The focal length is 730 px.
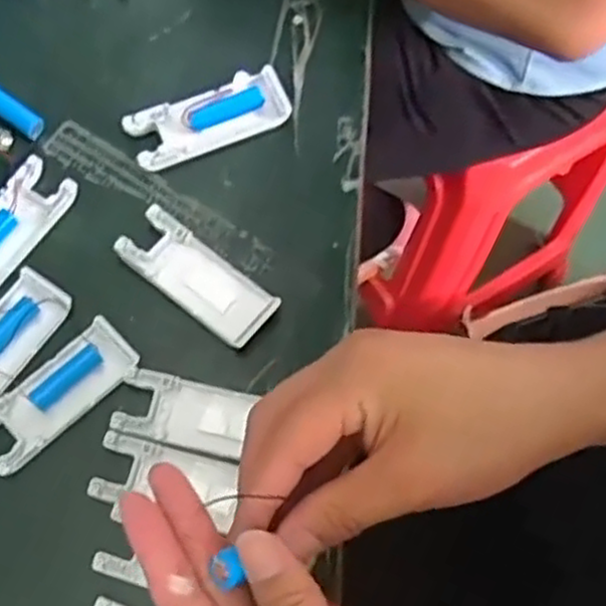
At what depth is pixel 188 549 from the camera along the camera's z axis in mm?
270

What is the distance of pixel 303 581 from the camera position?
0.825 ft

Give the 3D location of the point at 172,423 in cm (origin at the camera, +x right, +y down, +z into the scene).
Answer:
(-7.7, 7.1, 41.7)

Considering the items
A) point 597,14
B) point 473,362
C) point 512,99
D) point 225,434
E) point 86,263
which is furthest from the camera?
point 512,99

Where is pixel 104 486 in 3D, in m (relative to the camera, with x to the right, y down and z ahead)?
(-0.112, 0.104, 0.393)

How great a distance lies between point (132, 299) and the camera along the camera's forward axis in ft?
1.473

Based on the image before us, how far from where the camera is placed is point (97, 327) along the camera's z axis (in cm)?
43.1

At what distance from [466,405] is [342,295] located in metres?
0.207

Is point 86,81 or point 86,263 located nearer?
point 86,263

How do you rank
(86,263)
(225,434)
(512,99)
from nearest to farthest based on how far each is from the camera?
(225,434) → (86,263) → (512,99)

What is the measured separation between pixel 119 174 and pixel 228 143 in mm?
76

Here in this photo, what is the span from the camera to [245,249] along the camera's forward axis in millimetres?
474

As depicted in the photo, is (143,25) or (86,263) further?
(143,25)

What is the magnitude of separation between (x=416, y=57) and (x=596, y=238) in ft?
3.638

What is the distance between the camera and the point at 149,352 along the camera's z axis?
1.416ft

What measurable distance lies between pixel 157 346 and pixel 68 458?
85 millimetres

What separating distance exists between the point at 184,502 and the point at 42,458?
16.0 centimetres

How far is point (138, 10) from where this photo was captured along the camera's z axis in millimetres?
552

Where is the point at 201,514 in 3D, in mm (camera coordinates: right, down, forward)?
(-41, 85, 281)

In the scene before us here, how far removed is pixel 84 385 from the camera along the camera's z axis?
1.380 ft

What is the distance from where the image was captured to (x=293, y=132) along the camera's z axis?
0.515 meters

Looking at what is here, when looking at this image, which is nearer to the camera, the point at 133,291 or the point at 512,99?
the point at 133,291

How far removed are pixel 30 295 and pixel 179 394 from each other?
0.365 feet
